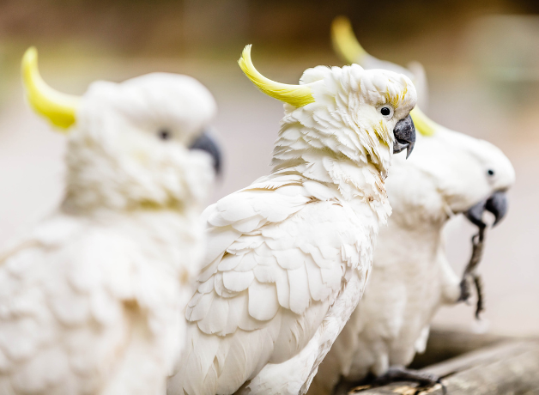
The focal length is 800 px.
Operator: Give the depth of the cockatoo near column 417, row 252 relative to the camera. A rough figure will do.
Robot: 29 inches
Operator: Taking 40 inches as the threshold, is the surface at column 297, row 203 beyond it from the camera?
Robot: nope
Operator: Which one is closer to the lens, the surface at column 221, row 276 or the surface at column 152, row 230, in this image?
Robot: the surface at column 152, row 230
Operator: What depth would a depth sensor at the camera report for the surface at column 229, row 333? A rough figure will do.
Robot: 22 inches
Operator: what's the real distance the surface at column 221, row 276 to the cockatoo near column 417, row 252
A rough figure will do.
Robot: 9 inches
